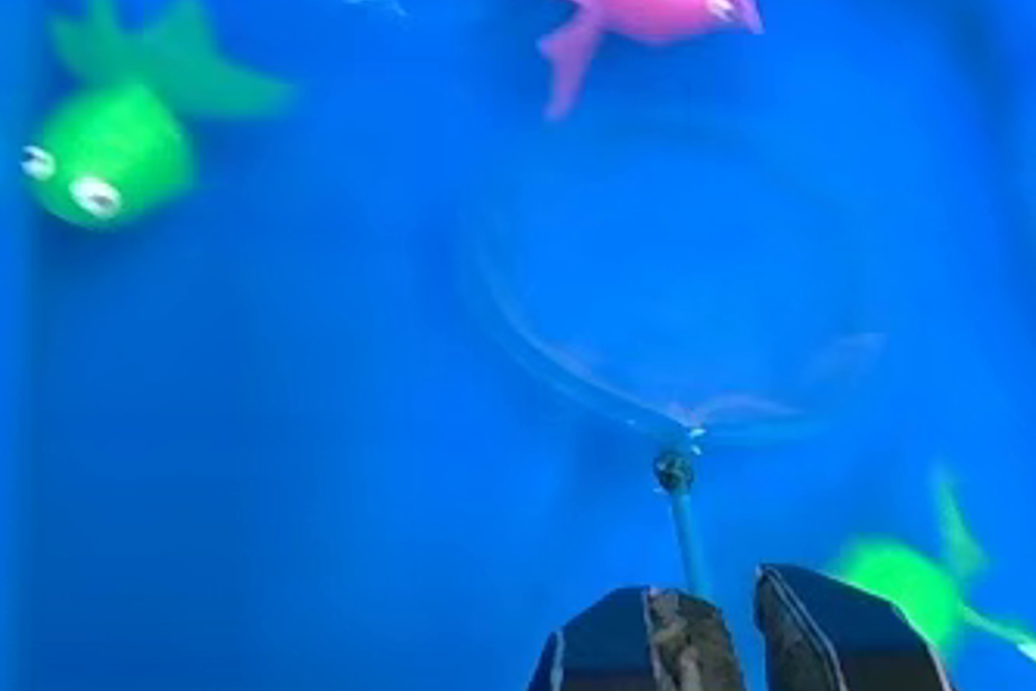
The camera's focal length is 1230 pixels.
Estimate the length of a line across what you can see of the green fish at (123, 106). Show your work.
True size ≈ 2.6 cm
Endpoints: (54, 42), (195, 173)
Apparent size = √((195 - 54)² + (173 - 42)²) = 192 px
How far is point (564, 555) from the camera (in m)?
0.16
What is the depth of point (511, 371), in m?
0.17
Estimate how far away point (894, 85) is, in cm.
21.4
